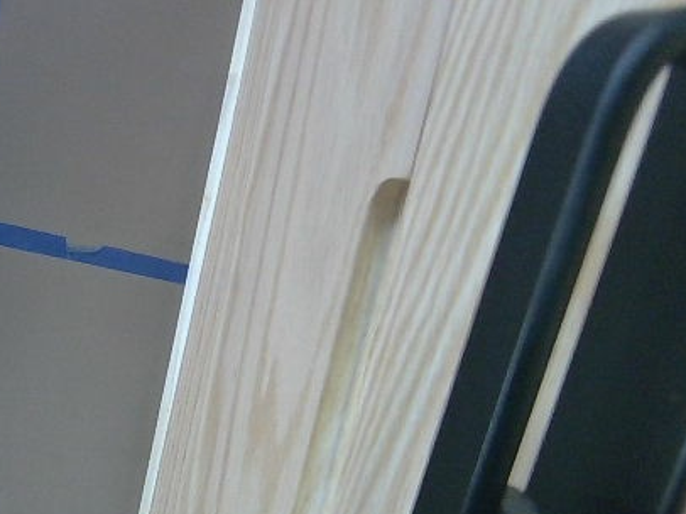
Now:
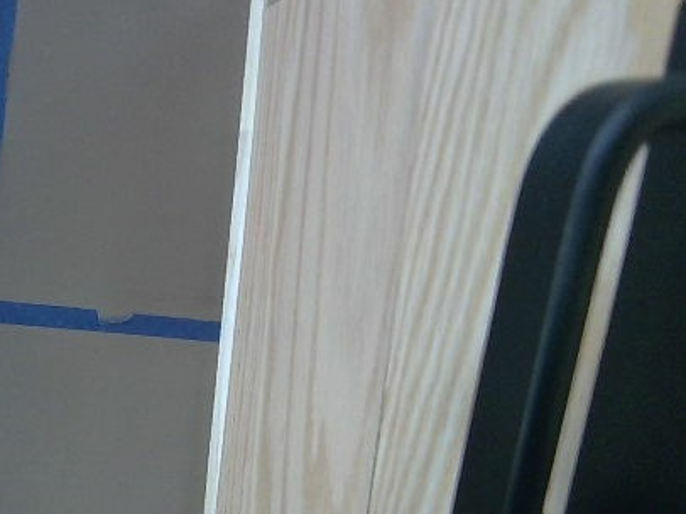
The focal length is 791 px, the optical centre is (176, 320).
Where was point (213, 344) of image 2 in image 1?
[178, 285]
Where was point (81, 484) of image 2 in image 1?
[33, 409]
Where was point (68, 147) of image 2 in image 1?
[54, 68]
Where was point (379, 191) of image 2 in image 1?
[356, 134]
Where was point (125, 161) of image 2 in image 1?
[110, 90]
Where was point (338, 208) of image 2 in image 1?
[315, 151]
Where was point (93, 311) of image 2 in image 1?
[62, 238]
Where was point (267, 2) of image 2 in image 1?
out of view
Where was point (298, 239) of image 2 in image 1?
[272, 181]
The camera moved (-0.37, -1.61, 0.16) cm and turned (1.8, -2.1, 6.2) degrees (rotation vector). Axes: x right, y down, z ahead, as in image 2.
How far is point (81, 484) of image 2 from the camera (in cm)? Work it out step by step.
In image 1: (33, 409)
Lens distortion: small
Without the rotation = (33, 409) rotated by (-1.8, 2.1, -6.2) degrees = (74, 447)
Disparity in y = 447 − 484 = -37 px
Pixels from centre = 447 − 320 = 127 px
Depth = (focal length × move down − pixels from centre × move ahead) ÷ disparity = (791 × (-1.61) − 127 × 0.16) ÷ (-37) = (-1273.51 − 20.32) ÷ (-37) = -1293.83 ÷ (-37) = 35.0 cm
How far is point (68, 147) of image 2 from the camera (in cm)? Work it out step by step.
In image 1: (54, 68)
Lens distortion: small
Without the rotation = (54, 68) rotated by (-1.8, 2.1, -6.2) degrees = (60, 109)
Disparity in y = 109 − 147 = -38 px
Pixels from centre = 109 − 320 = -211 px
Depth = (focal length × move down − pixels from centre × move ahead) ÷ disparity = (791 × (-1.61) − (-211) × 0.16) ÷ (-38) = (-1273.51 − (-33.76)) ÷ (-38) = -1239.75 ÷ (-38) = 32.6 cm
